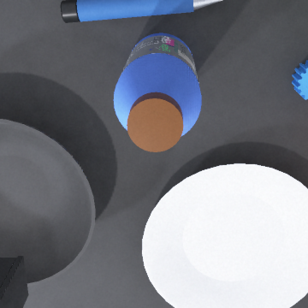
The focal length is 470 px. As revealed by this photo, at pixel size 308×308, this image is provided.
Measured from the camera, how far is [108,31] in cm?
38.5

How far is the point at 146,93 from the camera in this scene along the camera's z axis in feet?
0.864

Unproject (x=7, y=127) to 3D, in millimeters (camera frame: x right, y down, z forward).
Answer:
(-120, -22, 398)

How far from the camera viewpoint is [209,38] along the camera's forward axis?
0.384 metres

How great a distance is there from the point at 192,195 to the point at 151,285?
4.53 inches

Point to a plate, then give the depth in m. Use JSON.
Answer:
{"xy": [236, 240], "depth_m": 0.450}

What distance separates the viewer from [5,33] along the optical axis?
38.9cm

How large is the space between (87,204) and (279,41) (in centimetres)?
21.1

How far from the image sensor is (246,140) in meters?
0.416

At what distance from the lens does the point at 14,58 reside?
0.396 m

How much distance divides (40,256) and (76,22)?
8.38 inches

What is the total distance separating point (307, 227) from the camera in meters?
0.431

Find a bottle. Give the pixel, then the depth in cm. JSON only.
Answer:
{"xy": [158, 92], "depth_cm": 25.6}

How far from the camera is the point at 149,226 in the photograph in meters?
0.426

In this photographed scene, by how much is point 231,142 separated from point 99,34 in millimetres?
145

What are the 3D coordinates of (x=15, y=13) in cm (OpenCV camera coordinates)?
(-11.0, -11.1, 38.3)

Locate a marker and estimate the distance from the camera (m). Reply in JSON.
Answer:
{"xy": [125, 8], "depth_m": 0.362}
